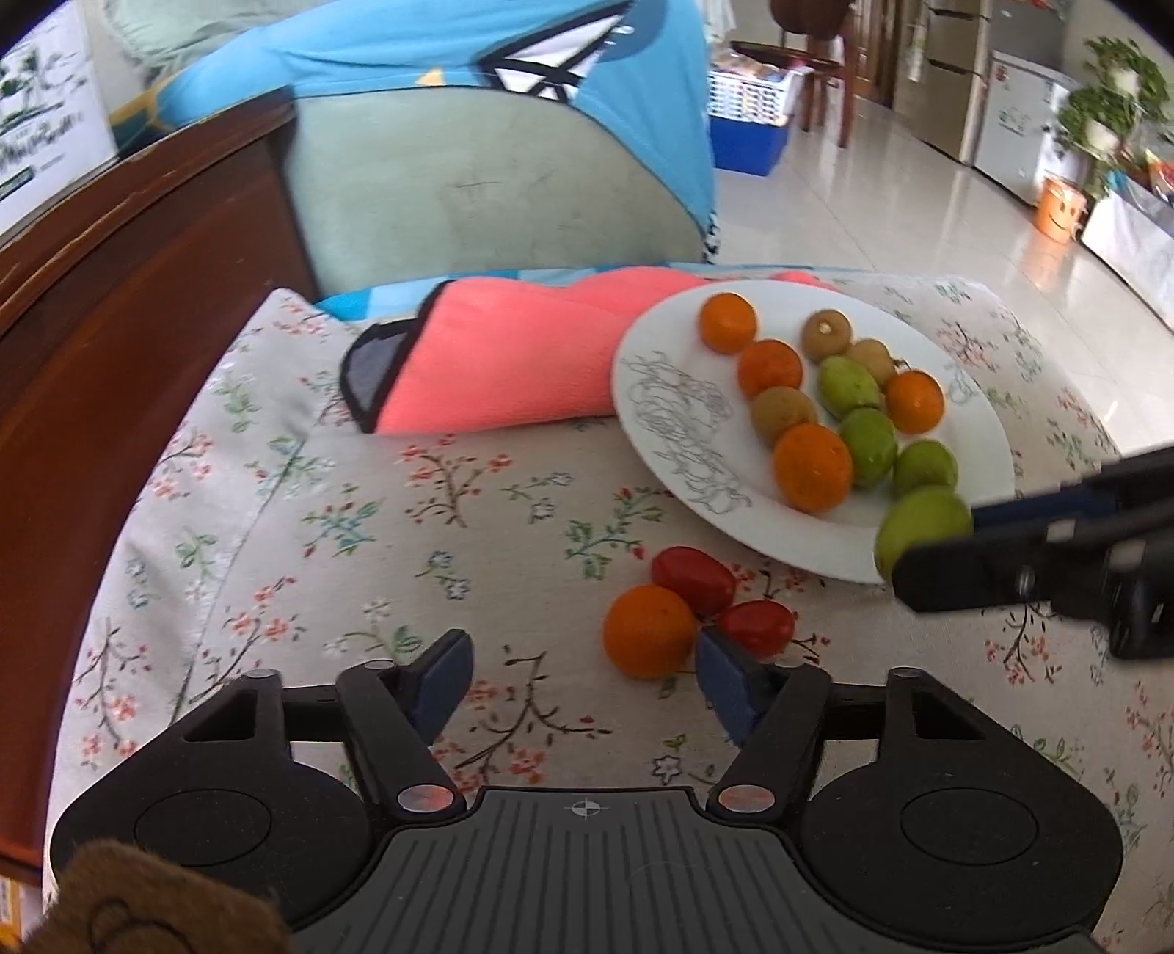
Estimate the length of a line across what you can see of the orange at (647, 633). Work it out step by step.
Actual size ≈ 3.0 cm
Opposite edges: (633, 678), (663, 588)
Apparent size = √((663 - 633)² + (678 - 588)²) = 95 px
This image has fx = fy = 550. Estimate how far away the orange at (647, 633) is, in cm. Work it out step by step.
Depth = focal length · actual size / apparent size = 550 · 3.0 / 95 = 17.4 cm
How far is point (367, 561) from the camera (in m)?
0.210
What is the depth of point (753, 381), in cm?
23.5
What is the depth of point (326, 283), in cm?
39.5
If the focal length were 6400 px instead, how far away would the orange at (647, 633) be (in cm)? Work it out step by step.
Depth = focal length · actual size / apparent size = 6400 · 3.0 / 95 = 202.1 cm
